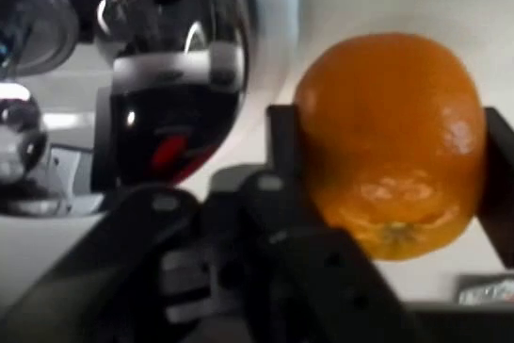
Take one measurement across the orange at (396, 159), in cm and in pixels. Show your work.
True size ~ 5.0 cm
Edge pixels: (378, 34), (412, 258)
Apparent size = sqrt((412 - 378)**2 + (258 - 34)**2) = 227 px
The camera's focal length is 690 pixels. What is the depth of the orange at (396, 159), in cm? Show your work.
Depth = focal length * true size / apparent size = 690 * 5.0 / 227 = 15.2 cm
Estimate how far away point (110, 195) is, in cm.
19.4
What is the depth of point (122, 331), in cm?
9.6
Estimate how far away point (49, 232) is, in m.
0.256
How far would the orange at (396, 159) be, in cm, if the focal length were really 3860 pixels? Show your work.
Depth = focal length * true size / apparent size = 3860 * 5.0 / 227 = 85.0 cm
